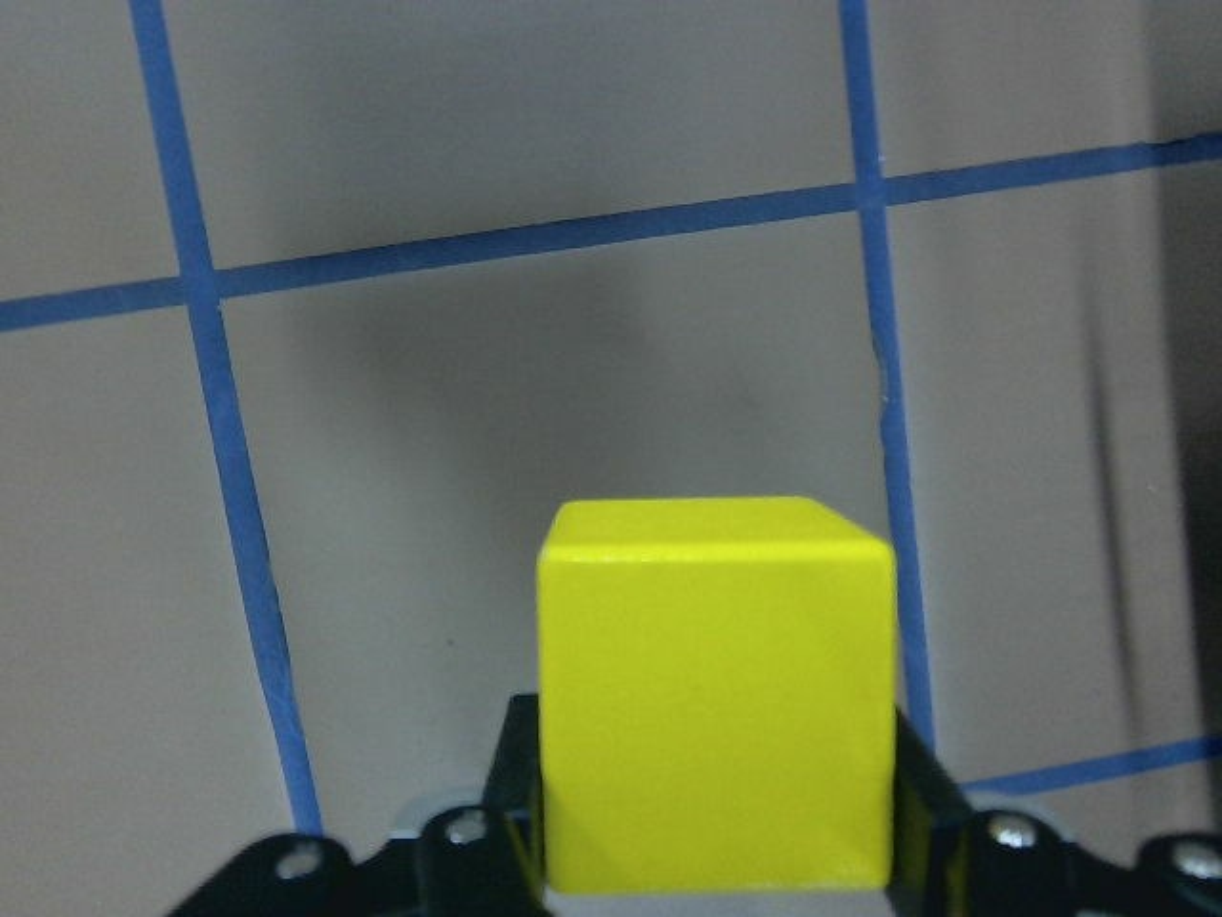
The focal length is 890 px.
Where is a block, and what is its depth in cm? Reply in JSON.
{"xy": [718, 631], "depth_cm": 12.2}
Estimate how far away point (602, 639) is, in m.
0.12
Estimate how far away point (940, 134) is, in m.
0.34
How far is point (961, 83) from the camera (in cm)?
34.0
